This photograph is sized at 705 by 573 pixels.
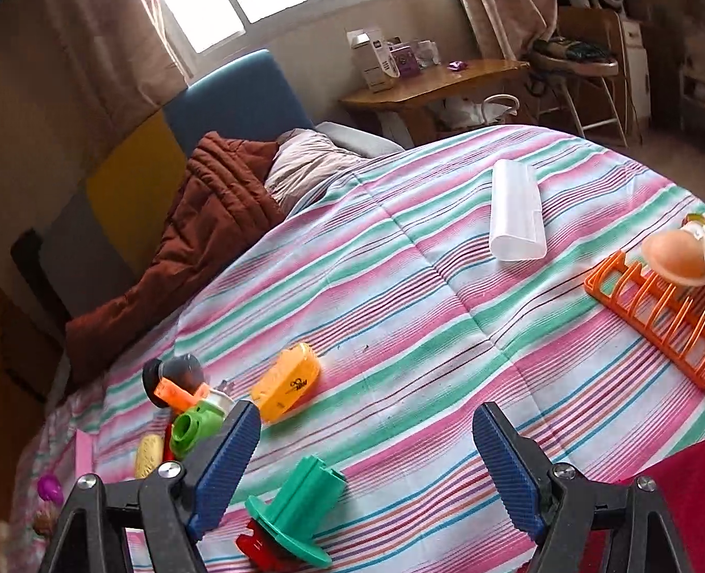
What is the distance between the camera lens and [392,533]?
0.149 m

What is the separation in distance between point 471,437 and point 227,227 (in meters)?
0.450

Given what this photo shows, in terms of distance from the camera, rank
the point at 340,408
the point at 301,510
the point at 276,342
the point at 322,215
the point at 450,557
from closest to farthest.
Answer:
the point at 450,557
the point at 301,510
the point at 340,408
the point at 276,342
the point at 322,215

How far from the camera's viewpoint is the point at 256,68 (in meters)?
0.791

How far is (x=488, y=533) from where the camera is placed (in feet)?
0.411

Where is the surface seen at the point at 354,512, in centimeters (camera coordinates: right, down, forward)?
(0.0, 14.5, 16.9)

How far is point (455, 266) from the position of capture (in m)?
0.286

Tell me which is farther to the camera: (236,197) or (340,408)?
(236,197)

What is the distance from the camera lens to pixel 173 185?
84.1cm

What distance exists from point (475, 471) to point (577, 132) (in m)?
1.724

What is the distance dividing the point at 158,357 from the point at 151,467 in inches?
7.67

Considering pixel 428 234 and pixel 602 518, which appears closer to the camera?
pixel 602 518

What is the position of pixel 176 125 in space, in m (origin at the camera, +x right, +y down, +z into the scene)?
(-0.541, -0.508, 0.787)

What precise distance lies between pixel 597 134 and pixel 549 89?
37.9 cm

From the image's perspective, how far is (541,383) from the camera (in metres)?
0.175

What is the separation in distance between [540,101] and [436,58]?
61.4 centimetres

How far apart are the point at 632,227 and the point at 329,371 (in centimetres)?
33.3

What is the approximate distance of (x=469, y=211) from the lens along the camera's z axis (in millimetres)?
334

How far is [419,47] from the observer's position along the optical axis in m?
1.017

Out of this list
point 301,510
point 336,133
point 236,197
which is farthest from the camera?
point 336,133

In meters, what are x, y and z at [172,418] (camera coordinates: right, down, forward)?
(-0.210, 0.145, 0.302)

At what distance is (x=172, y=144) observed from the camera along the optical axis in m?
0.800
